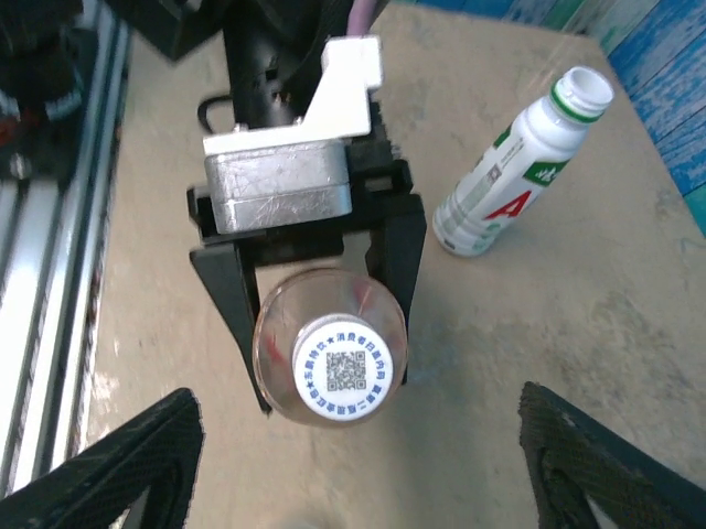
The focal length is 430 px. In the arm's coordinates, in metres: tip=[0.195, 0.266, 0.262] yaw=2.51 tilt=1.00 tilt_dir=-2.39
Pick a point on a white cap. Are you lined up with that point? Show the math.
White cap: at (344, 371)
Where the gripper would land, going straight down: (327, 428)
Error right in the image: about 0.003 m
Error up in the image: about 0.015 m
Image right, in the arm's axes = (cos(yaw), sin(yaw)) = (cos(2.51), sin(2.51)) = (-0.807, 0.590)
Image up, in the arm's axes = (-sin(yaw), cos(yaw)) = (-0.590, -0.807)
Move = error right * image right + error up * image up = 0.003 * (-0.807, 0.590) + 0.015 * (-0.590, -0.807) = (-0.011, -0.010) m
New position = tip + move = (0.195, 0.266) + (-0.011, -0.010) = (0.184, 0.256) m
Length of the move = sqrt((-0.011)^2 + (-0.010)^2) = 0.015 m
Lined up (within 0.02 m)? 0.015 < 0.02, so yes
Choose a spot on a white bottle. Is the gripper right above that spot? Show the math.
White bottle: at (527, 154)
Where the gripper would land, going straight down: (327, 428)
Error right in the image: about 0.165 m
Error up in the image: about 0.208 m
Image right, in the arm's axes = (cos(yaw), sin(yaw)) = (cos(2.51), sin(2.51)) = (-0.807, 0.590)
Image up, in the arm's axes = (-sin(yaw), cos(yaw)) = (-0.590, -0.807)
Move = error right * image right + error up * image up = 0.165 * (-0.807, 0.590) + 0.208 * (-0.590, -0.807) = (-0.256, -0.071) m
New position = tip + move = (0.195, 0.266) + (-0.256, -0.071) = (-0.061, 0.195) m
Length of the move = sqrt((-0.256)^2 + (-0.071)^2) = 0.266 m
Lined up (within 0.02 m)? 0.266 >= 0.02, so no
